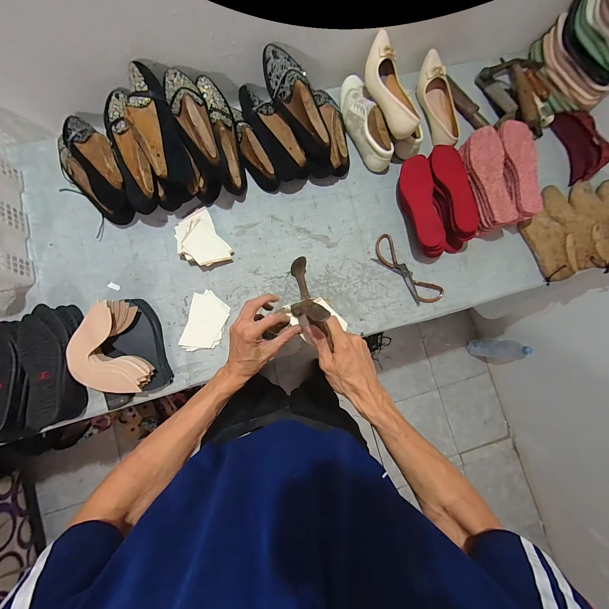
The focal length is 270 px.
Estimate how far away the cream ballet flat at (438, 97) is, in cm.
72.9
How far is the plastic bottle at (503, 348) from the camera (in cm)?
130.5
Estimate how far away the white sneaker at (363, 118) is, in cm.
70.1
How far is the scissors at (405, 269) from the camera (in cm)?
69.0
